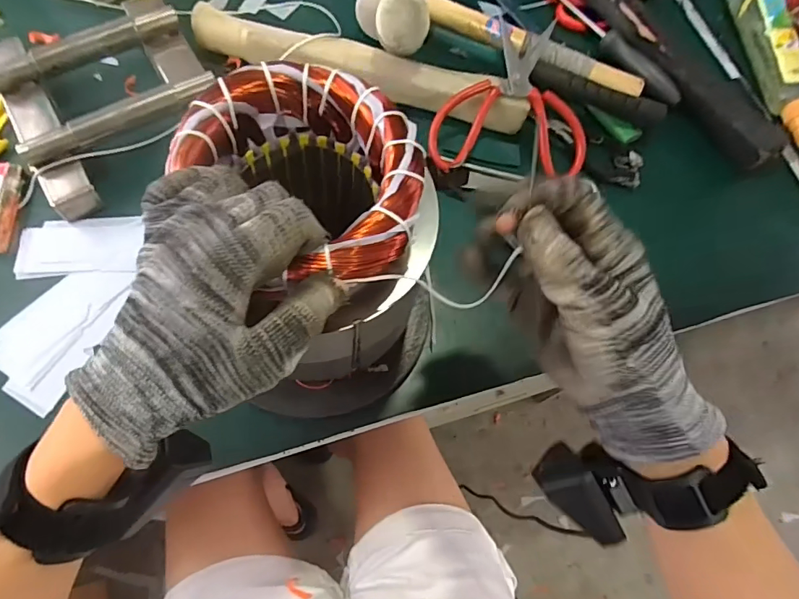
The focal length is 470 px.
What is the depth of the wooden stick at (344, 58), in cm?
45.5
